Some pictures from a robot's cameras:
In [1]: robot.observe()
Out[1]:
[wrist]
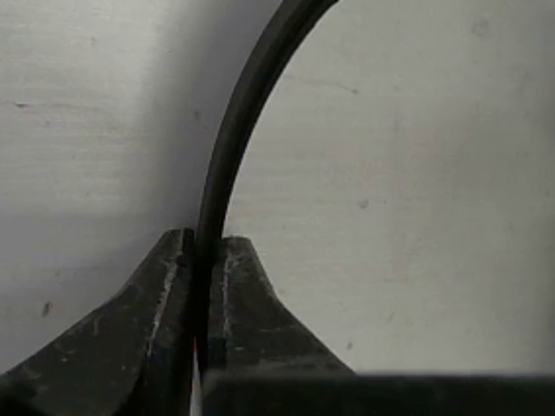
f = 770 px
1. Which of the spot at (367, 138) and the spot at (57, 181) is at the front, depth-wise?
the spot at (57, 181)
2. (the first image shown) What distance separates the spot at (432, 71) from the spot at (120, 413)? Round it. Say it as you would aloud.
five inches
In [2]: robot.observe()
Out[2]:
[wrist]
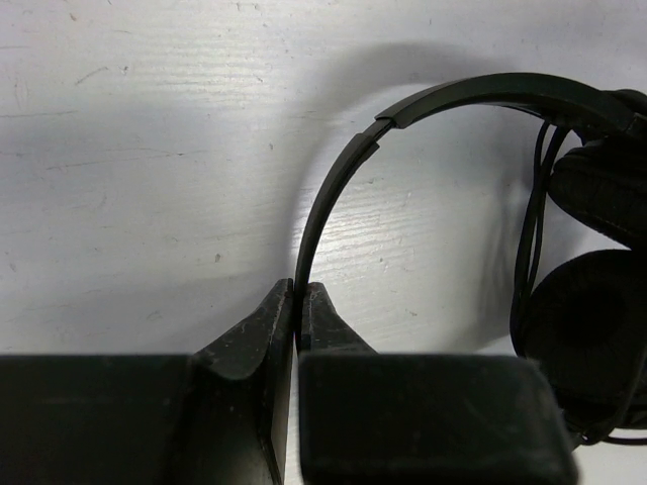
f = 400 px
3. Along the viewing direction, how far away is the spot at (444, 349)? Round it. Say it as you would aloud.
eight inches
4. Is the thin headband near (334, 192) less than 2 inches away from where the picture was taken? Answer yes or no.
no
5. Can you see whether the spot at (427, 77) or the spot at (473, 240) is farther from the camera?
the spot at (473, 240)
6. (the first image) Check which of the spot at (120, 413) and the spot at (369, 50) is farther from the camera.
the spot at (369, 50)
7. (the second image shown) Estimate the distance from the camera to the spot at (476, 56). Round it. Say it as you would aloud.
six inches
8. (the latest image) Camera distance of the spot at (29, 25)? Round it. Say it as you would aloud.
five inches
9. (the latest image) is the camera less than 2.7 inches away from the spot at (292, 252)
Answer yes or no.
no
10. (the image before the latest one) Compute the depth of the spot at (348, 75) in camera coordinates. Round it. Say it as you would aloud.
six inches
